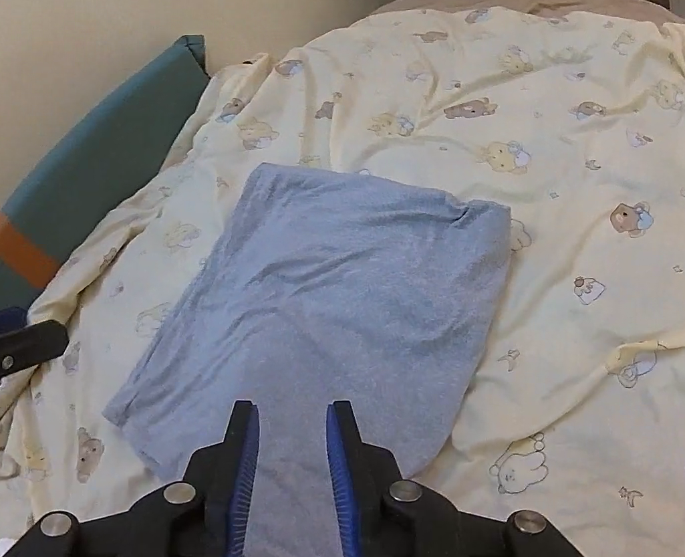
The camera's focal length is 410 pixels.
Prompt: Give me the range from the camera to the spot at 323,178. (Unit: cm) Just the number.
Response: 43.4

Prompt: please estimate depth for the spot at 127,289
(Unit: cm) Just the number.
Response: 49.2

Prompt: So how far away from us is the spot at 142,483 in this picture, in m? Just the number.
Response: 0.302

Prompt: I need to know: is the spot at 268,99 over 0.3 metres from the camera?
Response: Yes.

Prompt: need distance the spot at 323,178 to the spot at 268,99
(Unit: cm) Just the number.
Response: 26.4

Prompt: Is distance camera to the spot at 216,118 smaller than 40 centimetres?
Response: No.

